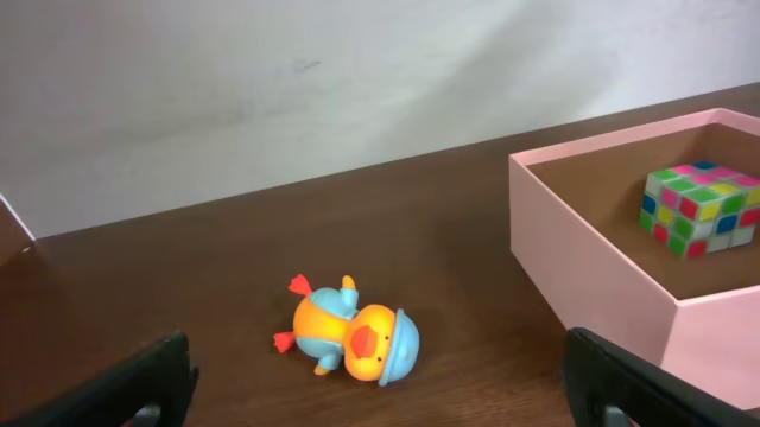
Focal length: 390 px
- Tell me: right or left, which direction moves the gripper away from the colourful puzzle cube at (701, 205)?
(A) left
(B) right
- (A) left
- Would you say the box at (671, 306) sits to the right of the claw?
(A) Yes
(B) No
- (A) Yes
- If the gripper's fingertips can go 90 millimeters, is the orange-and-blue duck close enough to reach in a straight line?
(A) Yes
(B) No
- (B) No
